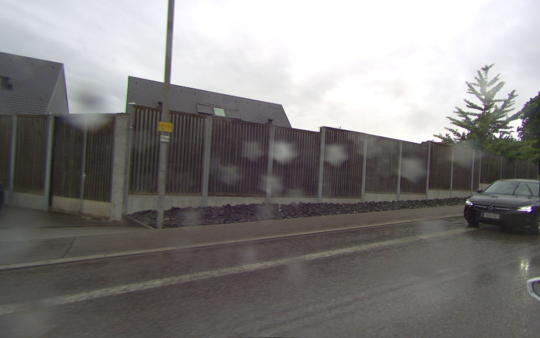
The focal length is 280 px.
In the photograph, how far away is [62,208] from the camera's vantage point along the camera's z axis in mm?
8640

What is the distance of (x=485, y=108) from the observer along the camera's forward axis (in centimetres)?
2320

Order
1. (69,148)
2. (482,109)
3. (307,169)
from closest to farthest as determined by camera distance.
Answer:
(69,148) → (307,169) → (482,109)

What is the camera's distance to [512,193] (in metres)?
7.96

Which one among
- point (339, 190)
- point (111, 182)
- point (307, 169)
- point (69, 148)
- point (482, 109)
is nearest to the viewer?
point (111, 182)

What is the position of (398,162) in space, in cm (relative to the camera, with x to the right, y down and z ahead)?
(611, -38, 1334)

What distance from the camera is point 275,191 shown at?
33.6 ft

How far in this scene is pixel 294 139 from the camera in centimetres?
1050

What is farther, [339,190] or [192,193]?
[339,190]

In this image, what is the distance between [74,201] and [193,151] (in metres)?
3.88

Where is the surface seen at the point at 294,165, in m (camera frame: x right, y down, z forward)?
(0.86, -0.20, 10.53)

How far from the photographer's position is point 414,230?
7.40 metres

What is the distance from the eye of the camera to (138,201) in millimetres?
8076

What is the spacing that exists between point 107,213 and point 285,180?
5801 millimetres

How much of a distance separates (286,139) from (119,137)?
215 inches

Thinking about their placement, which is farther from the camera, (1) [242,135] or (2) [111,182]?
(1) [242,135]

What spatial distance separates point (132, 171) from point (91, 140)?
178cm

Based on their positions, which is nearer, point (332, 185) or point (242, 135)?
point (242, 135)

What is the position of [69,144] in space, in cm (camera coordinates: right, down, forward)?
(-631, -80, 861)

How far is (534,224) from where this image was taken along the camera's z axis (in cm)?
761

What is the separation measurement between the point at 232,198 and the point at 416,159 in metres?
10.1

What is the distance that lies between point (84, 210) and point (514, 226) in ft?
41.3

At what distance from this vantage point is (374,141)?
12.4m
